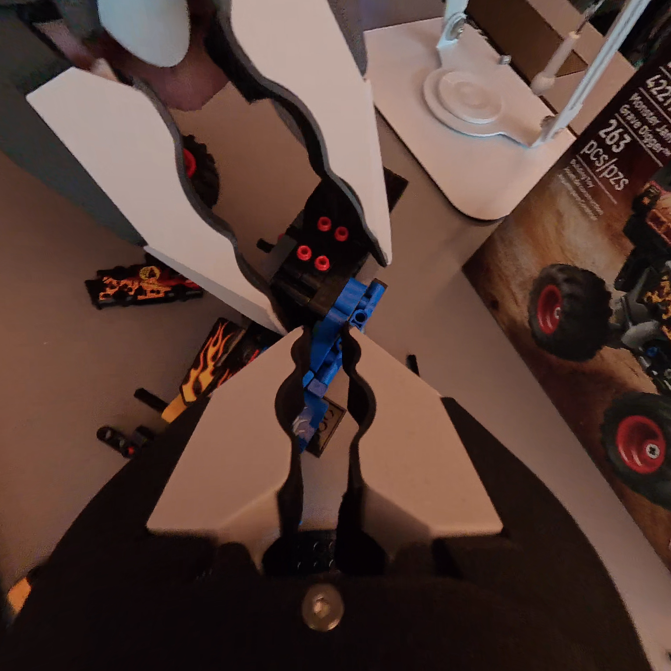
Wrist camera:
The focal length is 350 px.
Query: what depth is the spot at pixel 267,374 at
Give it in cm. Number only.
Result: 10
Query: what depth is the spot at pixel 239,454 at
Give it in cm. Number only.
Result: 7
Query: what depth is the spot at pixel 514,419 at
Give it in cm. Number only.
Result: 23
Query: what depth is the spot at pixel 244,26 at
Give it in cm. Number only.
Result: 9
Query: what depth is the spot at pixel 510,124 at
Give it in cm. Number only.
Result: 34
